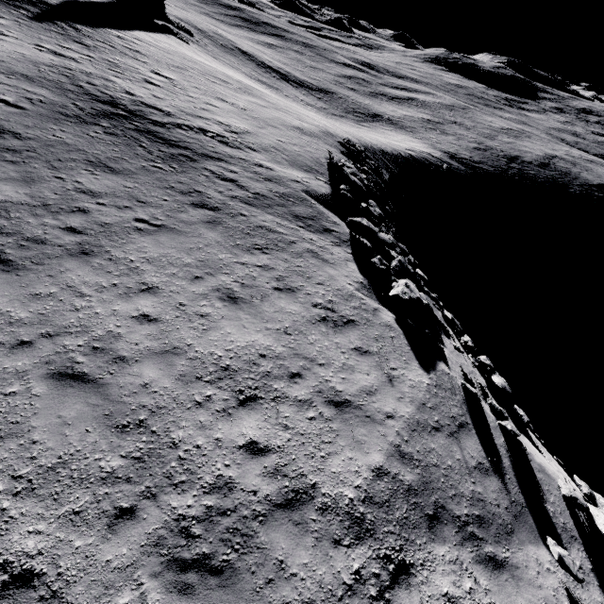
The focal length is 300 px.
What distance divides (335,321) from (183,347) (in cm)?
441

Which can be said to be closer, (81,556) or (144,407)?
(81,556)

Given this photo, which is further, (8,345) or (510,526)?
(510,526)

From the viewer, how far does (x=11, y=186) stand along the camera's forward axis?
30.9 ft

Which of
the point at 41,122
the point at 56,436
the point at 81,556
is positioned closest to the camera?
the point at 81,556

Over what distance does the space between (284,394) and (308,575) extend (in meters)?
3.18

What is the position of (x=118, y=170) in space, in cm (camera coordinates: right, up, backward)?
(-717, 514, -1179)

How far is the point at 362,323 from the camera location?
9.60 m

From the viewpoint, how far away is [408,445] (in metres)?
7.11

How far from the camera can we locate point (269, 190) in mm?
14266

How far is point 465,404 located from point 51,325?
10809mm

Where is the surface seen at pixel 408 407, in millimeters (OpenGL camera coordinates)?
(2756, -2732, -7840)

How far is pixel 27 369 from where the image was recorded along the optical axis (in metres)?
5.95

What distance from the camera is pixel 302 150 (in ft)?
65.9

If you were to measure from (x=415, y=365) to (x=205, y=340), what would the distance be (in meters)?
6.09

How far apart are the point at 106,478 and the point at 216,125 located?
61.8 feet

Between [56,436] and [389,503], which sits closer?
[56,436]

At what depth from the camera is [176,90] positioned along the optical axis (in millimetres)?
20438

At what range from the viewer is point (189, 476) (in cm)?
541

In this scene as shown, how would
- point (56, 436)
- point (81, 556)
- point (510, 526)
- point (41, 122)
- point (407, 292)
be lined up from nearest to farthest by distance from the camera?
1. point (81, 556)
2. point (56, 436)
3. point (510, 526)
4. point (407, 292)
5. point (41, 122)

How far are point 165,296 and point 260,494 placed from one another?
17.6 feet

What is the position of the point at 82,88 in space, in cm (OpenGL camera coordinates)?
(-1152, 1123, -1586)

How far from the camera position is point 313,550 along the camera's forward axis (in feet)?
16.7
